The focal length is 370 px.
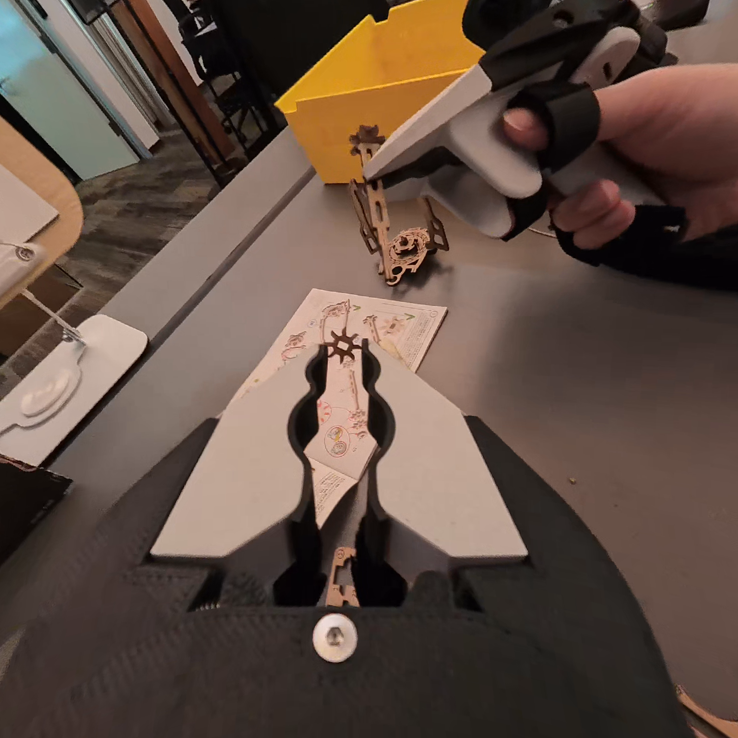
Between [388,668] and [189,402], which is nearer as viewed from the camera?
[388,668]

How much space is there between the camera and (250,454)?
0.270ft

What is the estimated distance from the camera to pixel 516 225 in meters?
0.21

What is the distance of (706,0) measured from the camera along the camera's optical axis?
0.47m

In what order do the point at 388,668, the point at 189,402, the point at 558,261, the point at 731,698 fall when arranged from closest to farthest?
1. the point at 388,668
2. the point at 731,698
3. the point at 558,261
4. the point at 189,402

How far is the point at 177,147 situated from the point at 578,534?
4.31 metres

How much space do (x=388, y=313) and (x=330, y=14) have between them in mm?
922

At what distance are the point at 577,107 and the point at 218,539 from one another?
0.675 ft

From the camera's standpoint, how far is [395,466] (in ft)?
0.27

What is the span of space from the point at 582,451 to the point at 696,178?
143mm

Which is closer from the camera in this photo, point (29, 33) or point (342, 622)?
point (342, 622)

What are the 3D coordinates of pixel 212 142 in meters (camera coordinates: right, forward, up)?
(-1.063, 2.487, 1.518)

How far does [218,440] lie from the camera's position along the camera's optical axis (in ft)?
0.28

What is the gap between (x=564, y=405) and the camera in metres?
0.23

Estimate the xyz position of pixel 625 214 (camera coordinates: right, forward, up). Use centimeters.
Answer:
(12.0, 18.6, 7.3)

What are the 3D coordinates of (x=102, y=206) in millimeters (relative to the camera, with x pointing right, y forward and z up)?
(-2361, 3183, 1424)

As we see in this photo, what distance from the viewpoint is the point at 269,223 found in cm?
49.5

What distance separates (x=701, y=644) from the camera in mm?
159

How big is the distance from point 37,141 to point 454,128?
17.555ft

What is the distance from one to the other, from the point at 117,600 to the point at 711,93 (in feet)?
0.84

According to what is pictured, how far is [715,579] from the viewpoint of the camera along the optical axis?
170 mm

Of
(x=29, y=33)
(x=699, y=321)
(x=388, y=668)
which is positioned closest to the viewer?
(x=388, y=668)
